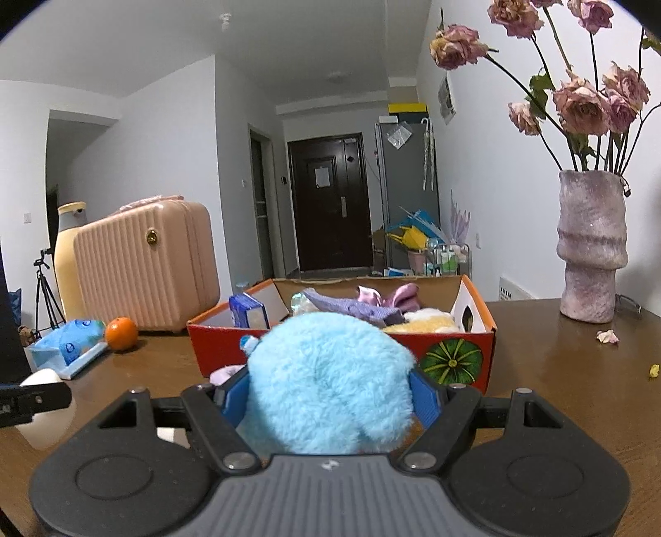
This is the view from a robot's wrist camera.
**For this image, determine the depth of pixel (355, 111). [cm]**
Around 415.1 cm.

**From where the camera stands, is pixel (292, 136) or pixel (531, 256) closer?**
Pixel (531, 256) is closest.

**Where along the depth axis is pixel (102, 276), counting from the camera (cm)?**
Roughly 48.8 cm from the viewpoint.

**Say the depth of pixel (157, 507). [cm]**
Roughly 3.7 cm from the viewpoint.

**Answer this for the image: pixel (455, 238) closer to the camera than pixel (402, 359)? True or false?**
False

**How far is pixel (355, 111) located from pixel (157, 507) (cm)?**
approx 507.4 cm

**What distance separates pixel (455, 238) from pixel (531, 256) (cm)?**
It comes to 126.4 cm.

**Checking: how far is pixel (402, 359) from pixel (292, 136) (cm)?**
About 507.6 cm.

